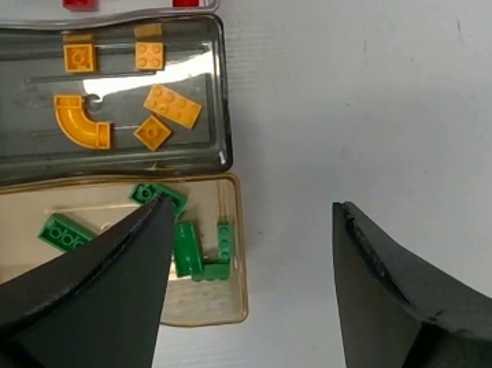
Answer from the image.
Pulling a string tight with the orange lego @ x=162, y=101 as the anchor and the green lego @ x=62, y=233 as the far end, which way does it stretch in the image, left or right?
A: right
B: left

B

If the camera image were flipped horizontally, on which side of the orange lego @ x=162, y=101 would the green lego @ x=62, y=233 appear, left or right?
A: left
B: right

B

